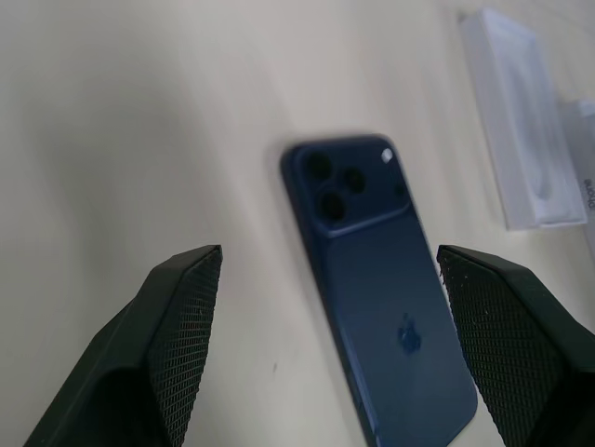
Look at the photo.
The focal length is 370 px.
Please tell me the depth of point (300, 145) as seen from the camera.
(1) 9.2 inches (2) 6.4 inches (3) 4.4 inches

2

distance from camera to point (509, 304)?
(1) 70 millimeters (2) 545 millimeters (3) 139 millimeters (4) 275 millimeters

1

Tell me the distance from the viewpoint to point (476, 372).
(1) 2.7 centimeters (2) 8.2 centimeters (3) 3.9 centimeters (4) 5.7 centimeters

2

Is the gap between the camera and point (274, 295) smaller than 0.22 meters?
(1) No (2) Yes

2

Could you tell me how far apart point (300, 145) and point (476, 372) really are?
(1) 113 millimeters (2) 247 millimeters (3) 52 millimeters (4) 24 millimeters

1

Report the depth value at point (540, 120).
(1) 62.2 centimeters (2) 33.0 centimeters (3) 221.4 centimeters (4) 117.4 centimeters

2

